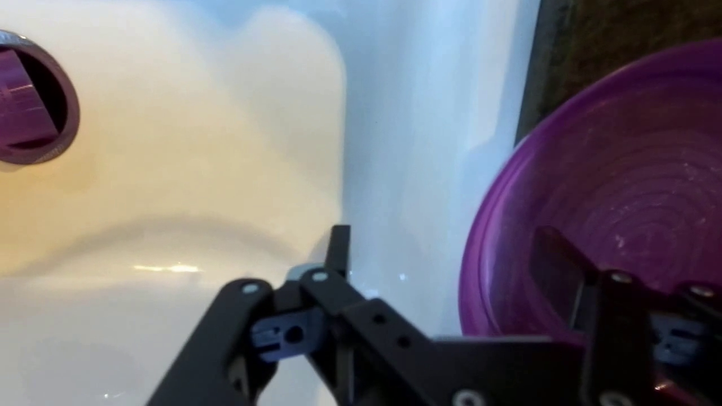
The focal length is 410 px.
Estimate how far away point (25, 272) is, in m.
0.416
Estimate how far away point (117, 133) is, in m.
0.378
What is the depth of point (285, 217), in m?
0.417
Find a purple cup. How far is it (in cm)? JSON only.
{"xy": [610, 176], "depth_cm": 18.6}
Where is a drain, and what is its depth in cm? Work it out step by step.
Location: (38, 97)
Edge pixels: (39, 47), (39, 162)
Apparent size = 162 − 47 = 115 px
Actual size ≈ 10.2 cm
Depth = focal length × actual size ÷ apparent size = 410 × 10.2 ÷ 115 = 36.4 cm
